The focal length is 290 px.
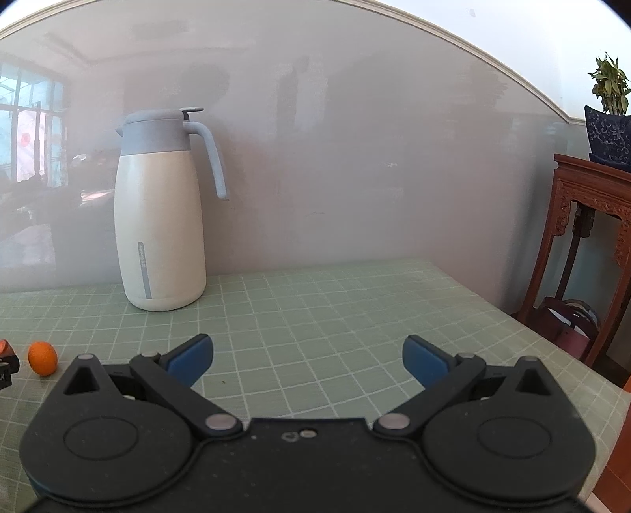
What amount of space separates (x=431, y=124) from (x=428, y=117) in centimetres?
1.7

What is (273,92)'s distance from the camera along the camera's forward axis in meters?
0.424

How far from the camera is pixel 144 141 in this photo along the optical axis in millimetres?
296

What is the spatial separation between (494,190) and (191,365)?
82.4 cm

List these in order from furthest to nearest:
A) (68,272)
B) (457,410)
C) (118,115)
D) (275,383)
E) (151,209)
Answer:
(68,272) → (118,115) → (151,209) → (275,383) → (457,410)

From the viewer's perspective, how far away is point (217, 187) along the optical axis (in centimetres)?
35.4

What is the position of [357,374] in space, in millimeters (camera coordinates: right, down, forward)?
(50, 110, 286)

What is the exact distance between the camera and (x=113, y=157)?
374 millimetres

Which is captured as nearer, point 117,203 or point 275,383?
point 275,383

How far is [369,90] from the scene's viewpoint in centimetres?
47.0

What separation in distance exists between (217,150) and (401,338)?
330mm

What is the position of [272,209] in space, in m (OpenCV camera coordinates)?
(-0.062, -0.099, 0.495)

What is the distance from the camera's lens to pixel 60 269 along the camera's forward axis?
0.395 meters

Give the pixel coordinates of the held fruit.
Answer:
(5, 347)

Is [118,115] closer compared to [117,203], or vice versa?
[117,203]

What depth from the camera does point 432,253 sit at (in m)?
0.651

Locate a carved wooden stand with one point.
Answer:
(561, 209)

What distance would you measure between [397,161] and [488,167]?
1.007 feet

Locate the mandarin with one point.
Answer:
[42,358]

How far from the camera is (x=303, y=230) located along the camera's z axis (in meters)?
0.526
